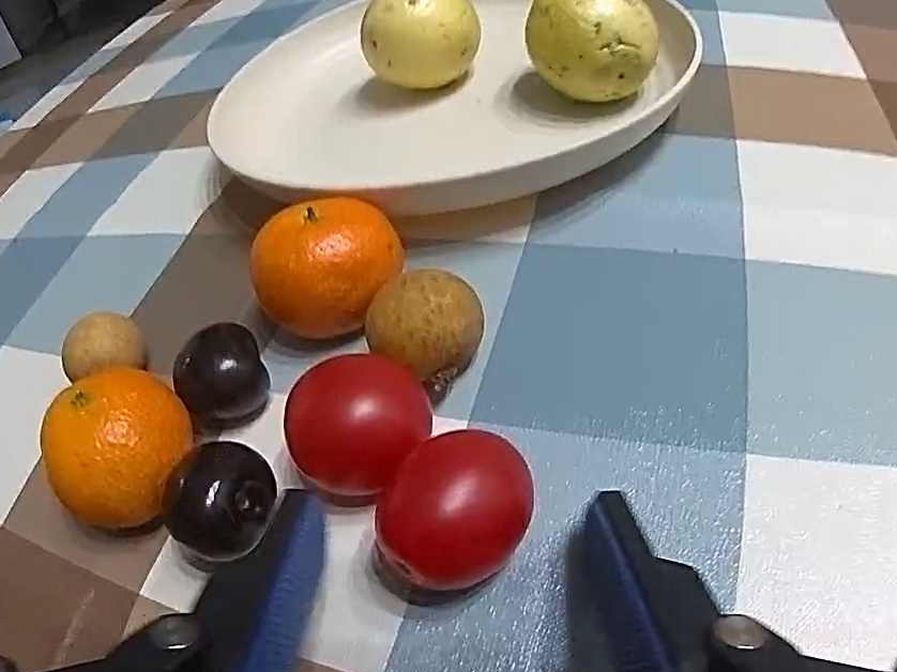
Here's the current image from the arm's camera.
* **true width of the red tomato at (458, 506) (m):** 0.025
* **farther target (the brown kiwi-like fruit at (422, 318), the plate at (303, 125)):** plate
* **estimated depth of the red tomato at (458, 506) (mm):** 112
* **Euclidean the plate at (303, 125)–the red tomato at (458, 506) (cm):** 21.0
